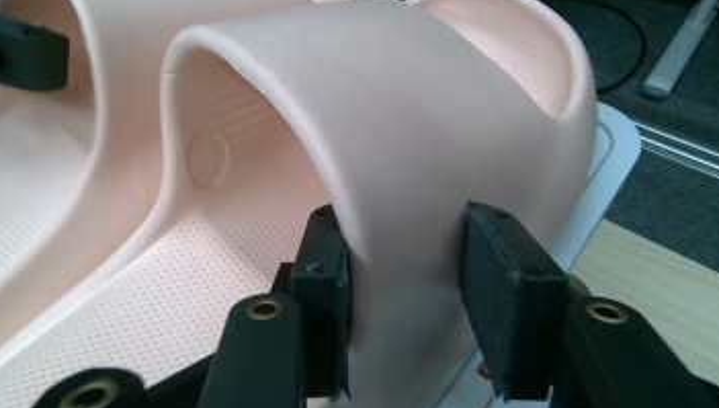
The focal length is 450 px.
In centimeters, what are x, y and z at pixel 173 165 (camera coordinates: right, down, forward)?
(-5.4, -1.1, 12.9)

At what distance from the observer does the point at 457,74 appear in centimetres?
10.0

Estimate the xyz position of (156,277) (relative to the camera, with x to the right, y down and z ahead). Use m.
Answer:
(-0.059, 0.022, 0.130)

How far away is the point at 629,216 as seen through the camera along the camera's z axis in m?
1.08

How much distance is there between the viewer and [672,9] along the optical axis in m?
1.46

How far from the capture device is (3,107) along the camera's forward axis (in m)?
0.18

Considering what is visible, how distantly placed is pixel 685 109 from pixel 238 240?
4.828 feet

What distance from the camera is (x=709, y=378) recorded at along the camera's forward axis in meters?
0.29

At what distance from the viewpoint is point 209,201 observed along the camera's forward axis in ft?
0.46

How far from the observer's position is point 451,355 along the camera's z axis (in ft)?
0.41

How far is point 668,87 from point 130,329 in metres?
1.50

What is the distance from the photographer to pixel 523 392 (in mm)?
74

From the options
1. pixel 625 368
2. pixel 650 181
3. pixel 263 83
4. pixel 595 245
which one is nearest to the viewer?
pixel 625 368

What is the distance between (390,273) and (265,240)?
6.5 centimetres

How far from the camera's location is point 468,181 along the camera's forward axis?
0.305ft

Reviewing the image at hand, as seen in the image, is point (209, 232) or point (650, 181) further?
point (650, 181)

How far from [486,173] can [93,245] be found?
0.13 meters

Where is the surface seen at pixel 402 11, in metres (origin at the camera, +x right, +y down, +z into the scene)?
(0.011, -0.050, 0.114)

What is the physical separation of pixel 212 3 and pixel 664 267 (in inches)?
14.02

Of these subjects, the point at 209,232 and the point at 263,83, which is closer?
the point at 263,83

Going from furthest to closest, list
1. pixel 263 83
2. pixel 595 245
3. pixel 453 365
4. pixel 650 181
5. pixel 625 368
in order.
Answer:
pixel 650 181, pixel 595 245, pixel 453 365, pixel 263 83, pixel 625 368

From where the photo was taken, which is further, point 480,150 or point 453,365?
point 453,365

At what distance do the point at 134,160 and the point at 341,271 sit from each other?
0.10 meters
